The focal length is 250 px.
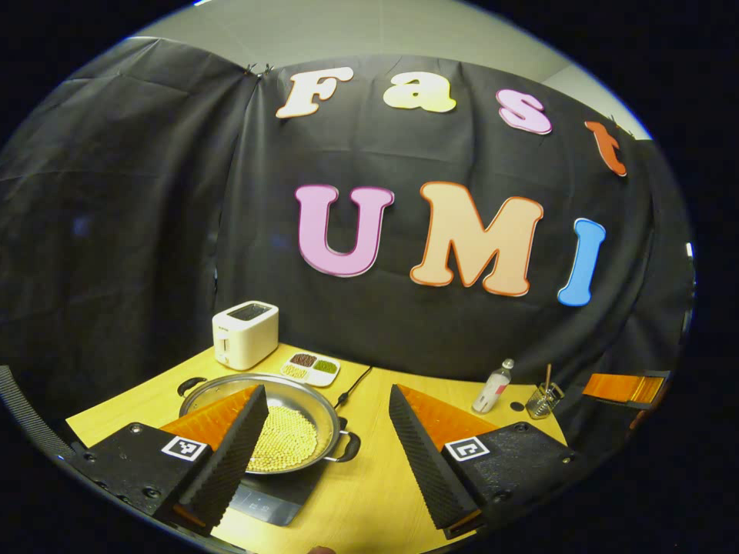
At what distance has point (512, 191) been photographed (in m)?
0.558

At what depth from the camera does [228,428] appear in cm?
7.7

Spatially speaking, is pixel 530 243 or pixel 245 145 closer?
pixel 530 243

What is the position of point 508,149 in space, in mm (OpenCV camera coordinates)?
(425, -414, 540)

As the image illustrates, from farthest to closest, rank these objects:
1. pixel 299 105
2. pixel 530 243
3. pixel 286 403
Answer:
1. pixel 299 105
2. pixel 530 243
3. pixel 286 403

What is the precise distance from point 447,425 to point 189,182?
0.902 m

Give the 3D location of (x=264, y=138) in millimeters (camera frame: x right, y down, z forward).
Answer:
(-347, -570, 686)

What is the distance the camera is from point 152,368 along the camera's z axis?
546mm

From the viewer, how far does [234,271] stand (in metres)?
0.774

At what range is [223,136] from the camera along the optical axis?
2.088ft

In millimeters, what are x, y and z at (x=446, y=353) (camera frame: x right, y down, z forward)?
(238, 254, 679)

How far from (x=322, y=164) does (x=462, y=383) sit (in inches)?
34.10

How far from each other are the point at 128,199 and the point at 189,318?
537mm

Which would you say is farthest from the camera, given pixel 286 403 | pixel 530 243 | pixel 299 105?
pixel 299 105

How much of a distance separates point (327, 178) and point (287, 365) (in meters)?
0.626

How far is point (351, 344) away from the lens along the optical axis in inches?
28.94

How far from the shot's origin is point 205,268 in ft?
2.454

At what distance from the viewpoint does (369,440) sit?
16.02 inches

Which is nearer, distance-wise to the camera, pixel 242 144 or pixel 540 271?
pixel 540 271

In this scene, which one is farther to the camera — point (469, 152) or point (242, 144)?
point (242, 144)

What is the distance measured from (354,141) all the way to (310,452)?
85.5 cm

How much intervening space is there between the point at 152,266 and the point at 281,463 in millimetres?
706

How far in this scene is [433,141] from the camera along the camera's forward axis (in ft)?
1.909
